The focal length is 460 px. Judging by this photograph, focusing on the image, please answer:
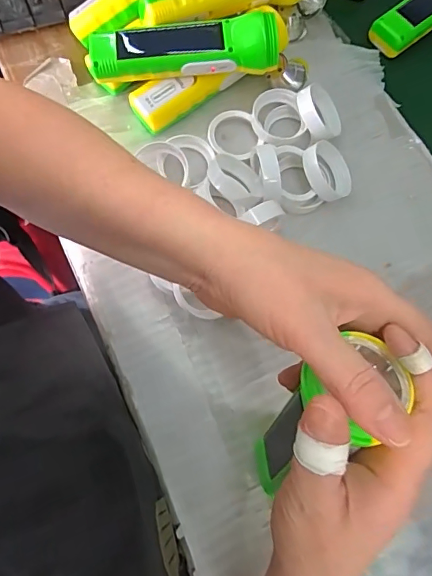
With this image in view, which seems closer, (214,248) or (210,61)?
(214,248)

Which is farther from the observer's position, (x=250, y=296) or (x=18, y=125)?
(x=18, y=125)

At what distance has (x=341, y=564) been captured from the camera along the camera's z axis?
235 millimetres

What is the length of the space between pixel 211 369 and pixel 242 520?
104mm

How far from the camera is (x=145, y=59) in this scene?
36.3cm

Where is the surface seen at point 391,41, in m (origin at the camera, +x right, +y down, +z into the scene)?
(0.174, -0.245, 0.427)

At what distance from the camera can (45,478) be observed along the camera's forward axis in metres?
0.204

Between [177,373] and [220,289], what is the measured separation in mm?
158

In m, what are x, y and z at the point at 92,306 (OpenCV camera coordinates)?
(-0.101, 0.014, 0.380)

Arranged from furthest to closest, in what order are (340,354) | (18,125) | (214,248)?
(18,125) → (214,248) → (340,354)

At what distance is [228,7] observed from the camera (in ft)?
1.249

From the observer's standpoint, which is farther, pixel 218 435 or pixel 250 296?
pixel 218 435

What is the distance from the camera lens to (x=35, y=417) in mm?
209

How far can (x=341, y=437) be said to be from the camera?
20.7cm

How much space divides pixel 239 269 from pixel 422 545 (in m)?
0.269

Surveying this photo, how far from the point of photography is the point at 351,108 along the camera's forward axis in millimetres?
424

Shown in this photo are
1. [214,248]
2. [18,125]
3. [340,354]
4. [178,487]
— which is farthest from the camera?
[178,487]

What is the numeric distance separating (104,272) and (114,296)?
0.021 m

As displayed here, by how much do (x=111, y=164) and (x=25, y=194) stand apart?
5.5cm

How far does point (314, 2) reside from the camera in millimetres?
427

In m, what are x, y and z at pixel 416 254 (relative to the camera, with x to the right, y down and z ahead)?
(0.171, -0.031, 0.392)

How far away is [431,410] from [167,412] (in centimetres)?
20.1

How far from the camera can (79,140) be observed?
255 mm
